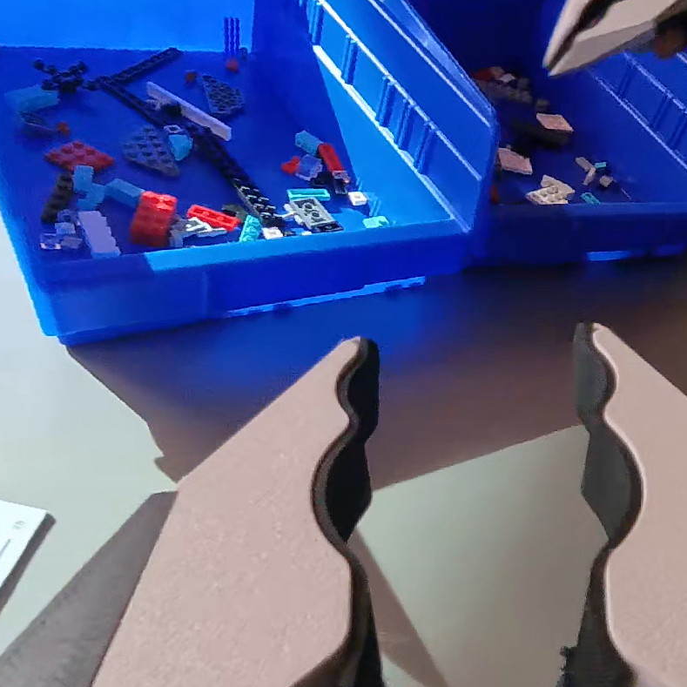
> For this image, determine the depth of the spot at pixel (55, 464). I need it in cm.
29.5 cm.
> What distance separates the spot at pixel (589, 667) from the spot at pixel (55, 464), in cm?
26.3 cm.
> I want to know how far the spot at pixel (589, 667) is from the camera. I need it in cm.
7.0 cm.
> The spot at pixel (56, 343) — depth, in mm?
339 mm.
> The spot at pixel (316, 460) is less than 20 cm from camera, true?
Yes.
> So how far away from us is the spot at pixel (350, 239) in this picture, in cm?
34.6 cm.
